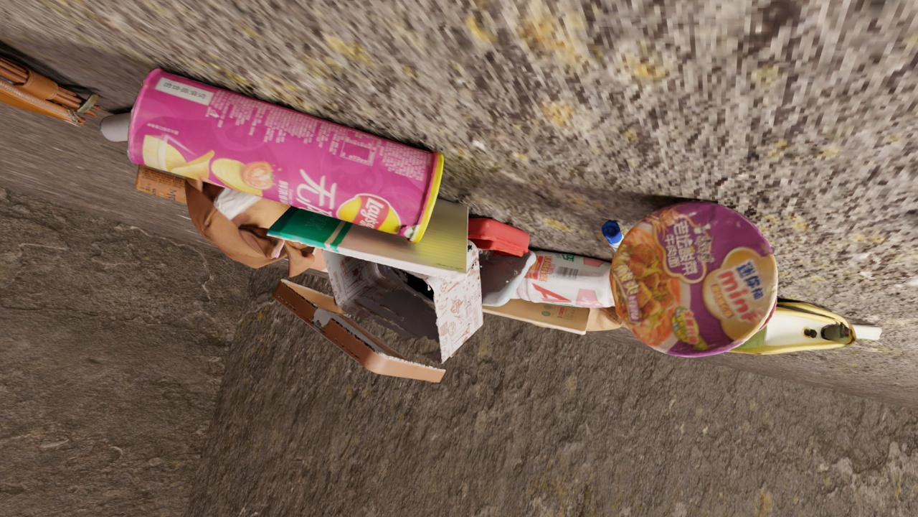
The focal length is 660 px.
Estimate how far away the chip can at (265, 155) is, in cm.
48.2
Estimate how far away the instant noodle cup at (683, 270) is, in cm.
50.4
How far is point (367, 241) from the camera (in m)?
0.566
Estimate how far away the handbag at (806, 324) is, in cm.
82.0
